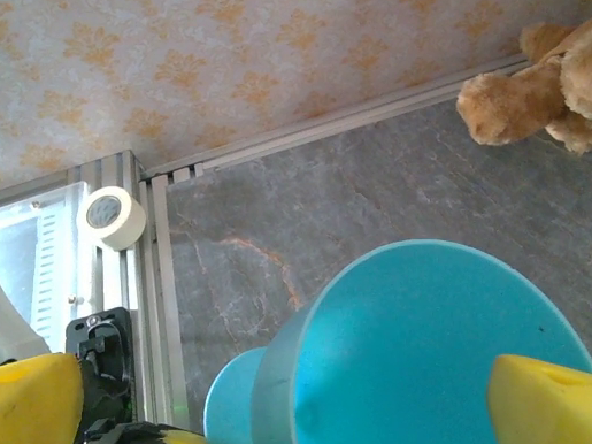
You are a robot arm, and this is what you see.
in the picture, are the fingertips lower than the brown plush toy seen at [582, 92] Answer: yes
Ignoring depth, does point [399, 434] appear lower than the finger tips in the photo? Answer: yes
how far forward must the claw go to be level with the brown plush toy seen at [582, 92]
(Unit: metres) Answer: 0.272 m
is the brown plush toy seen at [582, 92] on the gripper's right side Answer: yes
